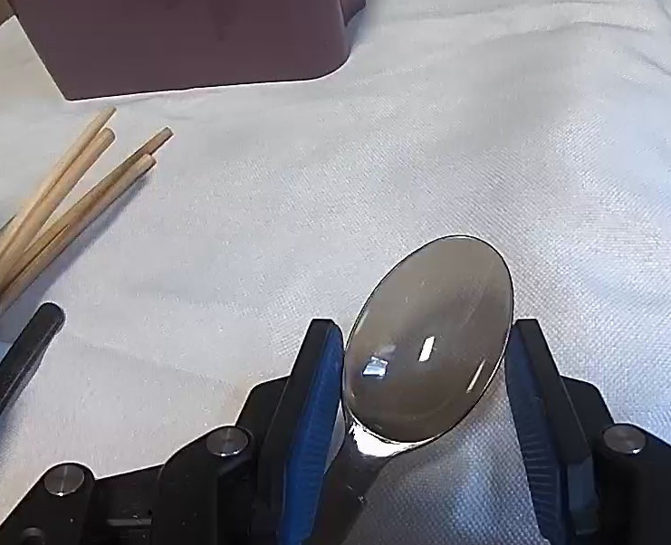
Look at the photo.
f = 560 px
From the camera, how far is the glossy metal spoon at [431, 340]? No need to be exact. Somewhere near 5 in.
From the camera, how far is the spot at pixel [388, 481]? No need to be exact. Somewhere near 5 in.
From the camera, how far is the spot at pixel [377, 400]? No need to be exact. Somewhere near 5 in.
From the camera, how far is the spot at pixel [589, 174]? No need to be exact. Somewhere near 6 in.
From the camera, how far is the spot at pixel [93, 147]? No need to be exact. Somewhere near 7 in.
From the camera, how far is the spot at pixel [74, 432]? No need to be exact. Somewhere near 6 in.
